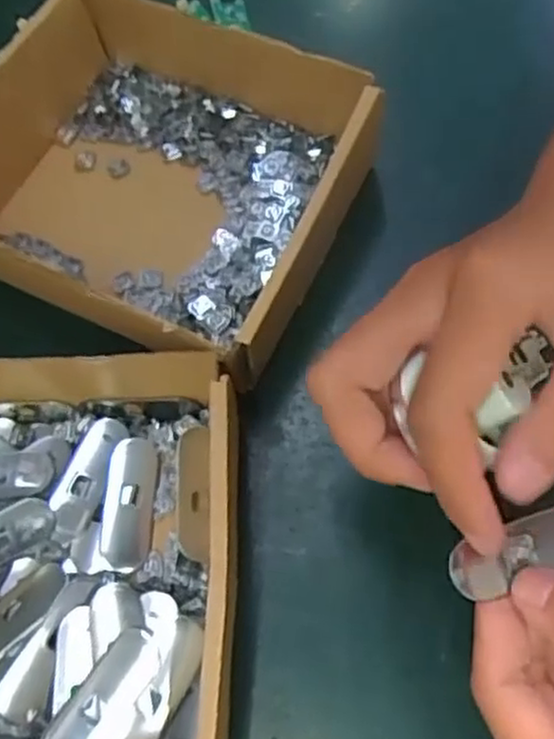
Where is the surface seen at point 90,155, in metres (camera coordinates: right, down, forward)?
(-0.093, -0.106, 0.357)

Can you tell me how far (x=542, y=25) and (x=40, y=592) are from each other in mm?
383

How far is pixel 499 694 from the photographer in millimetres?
211

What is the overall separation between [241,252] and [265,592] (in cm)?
14.4

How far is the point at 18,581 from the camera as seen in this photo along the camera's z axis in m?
0.278

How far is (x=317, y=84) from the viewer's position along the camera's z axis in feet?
1.059

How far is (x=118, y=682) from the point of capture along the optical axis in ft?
0.847

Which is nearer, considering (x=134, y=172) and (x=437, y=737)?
(x=437, y=737)

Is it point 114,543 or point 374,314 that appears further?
point 114,543

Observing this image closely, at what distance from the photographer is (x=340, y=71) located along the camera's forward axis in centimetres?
31.0

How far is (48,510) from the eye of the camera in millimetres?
288

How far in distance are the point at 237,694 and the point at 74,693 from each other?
0.183 feet

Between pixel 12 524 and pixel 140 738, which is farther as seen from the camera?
pixel 12 524

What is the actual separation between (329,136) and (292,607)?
21.1 centimetres

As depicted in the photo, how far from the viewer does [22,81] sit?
33.4 cm

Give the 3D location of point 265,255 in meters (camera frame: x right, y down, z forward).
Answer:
(-0.005, -0.051, 0.324)

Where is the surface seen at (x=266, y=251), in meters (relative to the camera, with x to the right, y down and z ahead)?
(-0.005, -0.053, 0.324)

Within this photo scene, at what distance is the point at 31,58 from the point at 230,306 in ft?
0.499

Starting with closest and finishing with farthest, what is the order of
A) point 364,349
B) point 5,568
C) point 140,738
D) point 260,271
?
1. point 364,349
2. point 140,738
3. point 5,568
4. point 260,271

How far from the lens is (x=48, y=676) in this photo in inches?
10.31

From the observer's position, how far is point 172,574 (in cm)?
28.1

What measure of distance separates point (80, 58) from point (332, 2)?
0.146m

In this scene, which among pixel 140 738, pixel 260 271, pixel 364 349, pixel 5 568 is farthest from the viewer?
pixel 260 271
